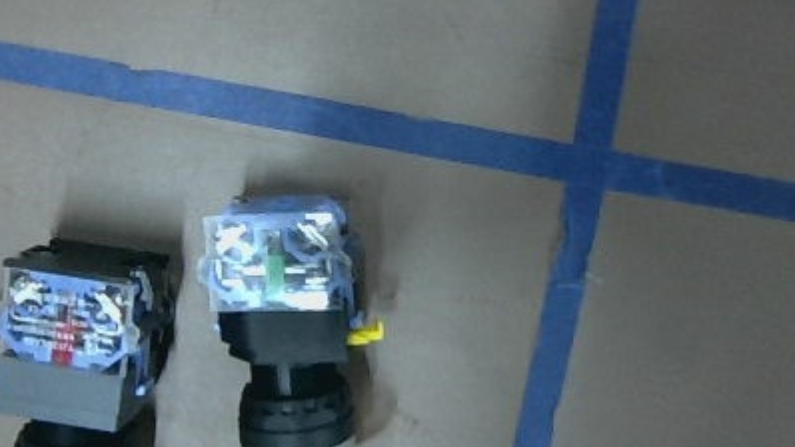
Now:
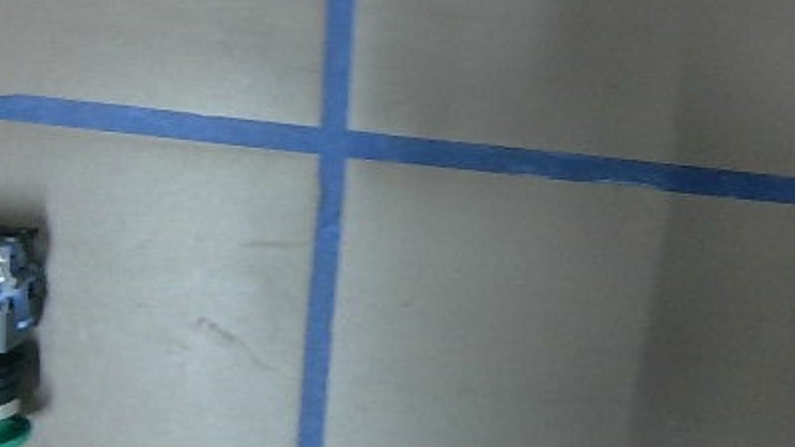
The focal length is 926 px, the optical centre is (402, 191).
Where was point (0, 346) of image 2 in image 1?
[111, 422]
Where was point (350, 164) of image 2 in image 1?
[608, 198]
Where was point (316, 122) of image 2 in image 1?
[569, 137]
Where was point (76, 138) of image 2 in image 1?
[234, 136]
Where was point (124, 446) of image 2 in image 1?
out of view
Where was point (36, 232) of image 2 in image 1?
[167, 260]
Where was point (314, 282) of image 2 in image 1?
[540, 357]
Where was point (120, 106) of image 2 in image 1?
[298, 97]
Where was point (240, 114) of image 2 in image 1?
[463, 119]
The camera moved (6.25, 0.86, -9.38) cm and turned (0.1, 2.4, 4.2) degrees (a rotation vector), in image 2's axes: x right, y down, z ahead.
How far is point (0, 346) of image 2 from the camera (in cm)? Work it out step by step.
Same point in image 1: (111, 422)
Lens distortion: small
With the camera's turn undone = (111, 422) rotated by (-0.1, -2.4, -4.2) degrees = (86, 449)
Parallax in y = 449 - 346 = 103 px
Pixels from centre = 449 - 191 = 258 px
Depth = (focal length · move down - pixels from centre · move ahead) / parallax = (926 · 0.86 - 258 · (-9.38)) / 103 = (796.36 - (-2420.04)) / 103 = 3216.4 / 103 = 31.2 cm
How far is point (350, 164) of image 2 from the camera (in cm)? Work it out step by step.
Same point in image 1: (608, 198)
Lens distortion: small
With the camera's turn undone = (608, 198) rotated by (-0.1, -2.4, -4.2) degrees = (568, 186)
Parallax in x = 568 - 350 = 218 px
Pixels from centre = 568 - 402 = 166 px
Depth = (focal length · move right - pixels from centre · move ahead) / parallax = (926 · 6.25 - 166 · (-9.38)) / 218 = (5787.5 - (-1557.08)) / 218 = 7344.58 / 218 = 33.7 cm
